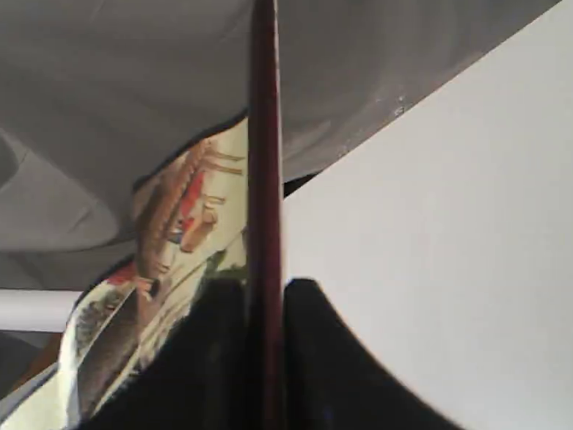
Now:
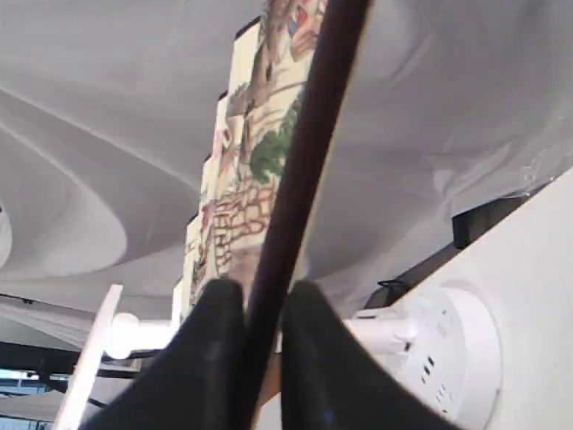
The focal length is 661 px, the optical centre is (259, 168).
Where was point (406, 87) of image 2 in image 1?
[235, 48]
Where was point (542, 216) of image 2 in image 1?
[340, 187]
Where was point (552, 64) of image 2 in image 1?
[377, 44]
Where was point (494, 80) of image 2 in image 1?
[322, 52]
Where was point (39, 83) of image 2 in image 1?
out of view
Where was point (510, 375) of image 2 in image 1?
hidden
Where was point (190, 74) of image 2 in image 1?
out of view
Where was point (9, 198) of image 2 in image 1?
out of view
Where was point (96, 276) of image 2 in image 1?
out of view
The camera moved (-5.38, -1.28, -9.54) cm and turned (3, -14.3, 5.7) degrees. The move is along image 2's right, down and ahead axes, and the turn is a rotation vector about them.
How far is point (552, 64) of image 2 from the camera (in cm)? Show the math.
In image 1: (377, 44)
Lens distortion: small
Corrected for the turn = (377, 44) rotated by (-3, 14.3, -5.7) degrees = (544, 51)
Parallax in y = 51 - 64 = -13 px
Pixels from centre = 51 - 168 = -117 px
Depth = (focal length * move down - pixels from centre * move ahead) / parallax = (661 * (-1.28) - (-117) * (-9.54)) / (-13) = (-846.08 - 1116.18) / (-13) = -1962.26 / (-13) = 150.9 cm
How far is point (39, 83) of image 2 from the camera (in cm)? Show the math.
In image 1: out of view, so can't triangulate
Estimated depth: about 174.4 cm
